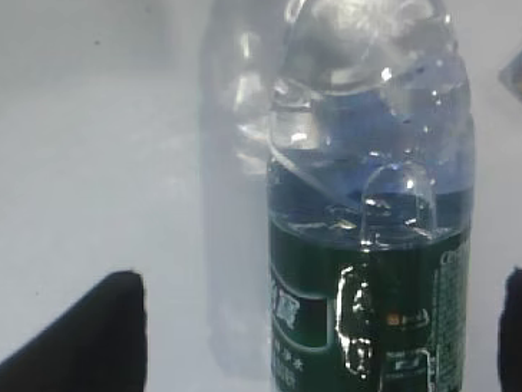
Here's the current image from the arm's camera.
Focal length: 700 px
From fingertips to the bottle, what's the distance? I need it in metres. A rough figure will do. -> 0.07 meters
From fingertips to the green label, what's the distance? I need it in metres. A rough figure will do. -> 0.07 meters
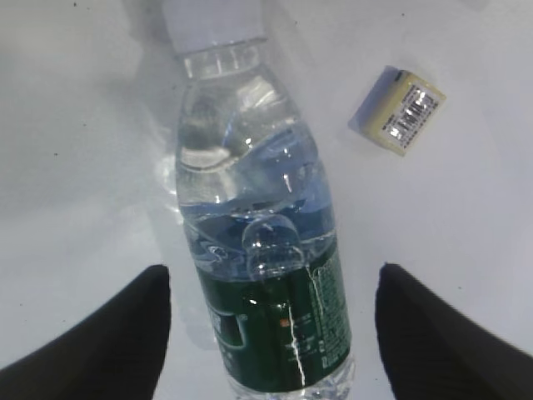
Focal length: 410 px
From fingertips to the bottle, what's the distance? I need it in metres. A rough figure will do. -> 0.03 meters
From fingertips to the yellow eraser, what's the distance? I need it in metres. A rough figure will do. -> 0.10 meters
